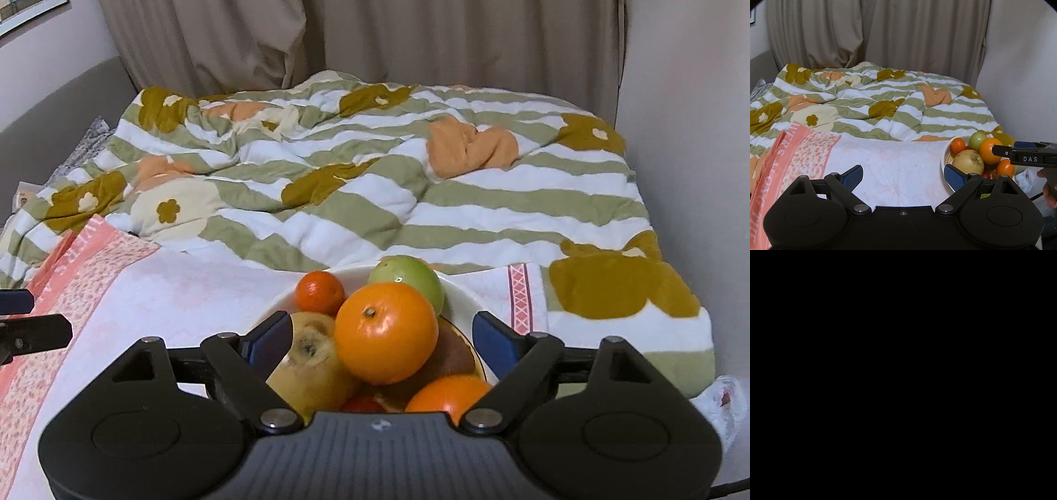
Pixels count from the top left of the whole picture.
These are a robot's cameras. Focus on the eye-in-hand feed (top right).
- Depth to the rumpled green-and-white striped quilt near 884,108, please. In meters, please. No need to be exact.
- I'd say 0.72 m.
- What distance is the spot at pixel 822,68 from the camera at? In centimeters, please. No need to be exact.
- Approximately 109 cm.
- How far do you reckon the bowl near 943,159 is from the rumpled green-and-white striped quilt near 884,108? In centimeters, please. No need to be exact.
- Close to 50 cm.
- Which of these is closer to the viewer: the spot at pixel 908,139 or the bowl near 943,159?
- The bowl near 943,159.
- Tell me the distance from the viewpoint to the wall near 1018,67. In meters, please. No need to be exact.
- Looks like 0.64 m.
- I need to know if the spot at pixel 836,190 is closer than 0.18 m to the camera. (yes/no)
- yes
